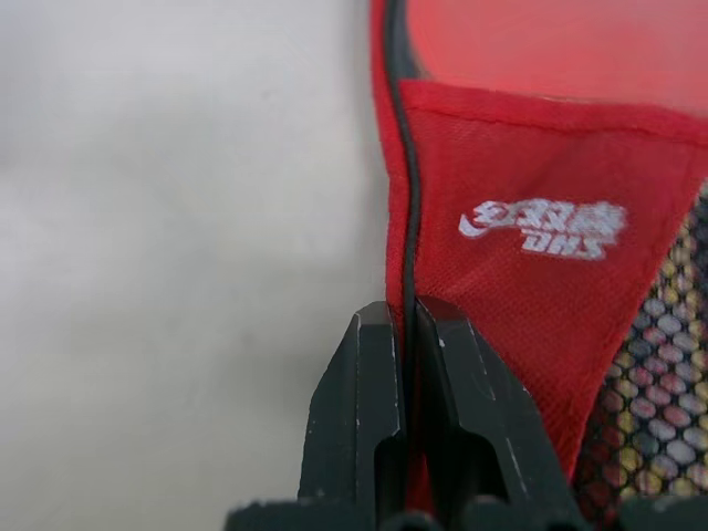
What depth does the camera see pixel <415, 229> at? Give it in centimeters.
about 10.1 cm
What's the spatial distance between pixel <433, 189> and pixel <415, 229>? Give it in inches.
about 0.4 in
